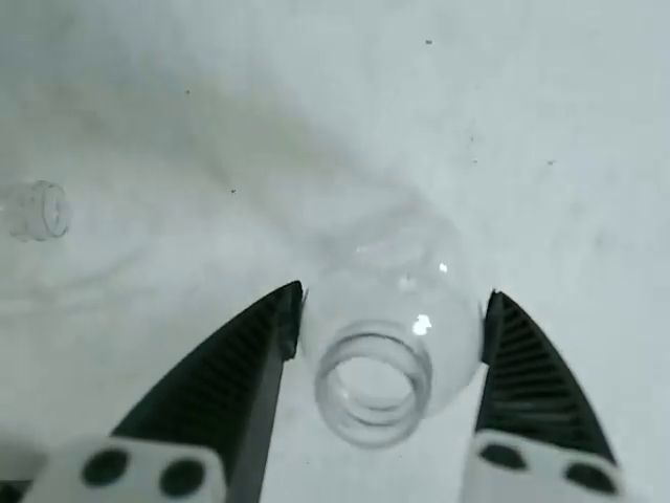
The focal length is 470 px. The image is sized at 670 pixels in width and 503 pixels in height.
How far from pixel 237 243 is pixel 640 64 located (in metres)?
0.169

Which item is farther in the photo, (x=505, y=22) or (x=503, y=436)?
(x=505, y=22)

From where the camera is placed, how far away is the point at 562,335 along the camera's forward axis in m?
0.214

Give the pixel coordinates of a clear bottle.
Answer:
(387, 335)

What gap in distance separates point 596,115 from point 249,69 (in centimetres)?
13.2

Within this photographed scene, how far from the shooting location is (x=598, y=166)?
19.0cm

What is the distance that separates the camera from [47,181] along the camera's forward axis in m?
0.174

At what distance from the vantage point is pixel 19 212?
0.176 meters

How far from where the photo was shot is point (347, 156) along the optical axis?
0.180 meters

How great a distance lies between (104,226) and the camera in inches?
7.12

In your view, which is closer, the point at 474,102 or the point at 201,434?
the point at 201,434

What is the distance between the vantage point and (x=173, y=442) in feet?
0.262

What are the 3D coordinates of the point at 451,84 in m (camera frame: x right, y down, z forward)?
(0.039, -0.062, 0.175)

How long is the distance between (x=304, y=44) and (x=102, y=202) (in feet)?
0.311

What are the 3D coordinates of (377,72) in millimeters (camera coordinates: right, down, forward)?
(12, -65, 171)

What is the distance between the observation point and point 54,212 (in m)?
0.178

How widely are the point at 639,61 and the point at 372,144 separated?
0.105m

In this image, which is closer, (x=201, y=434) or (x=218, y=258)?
(x=201, y=434)
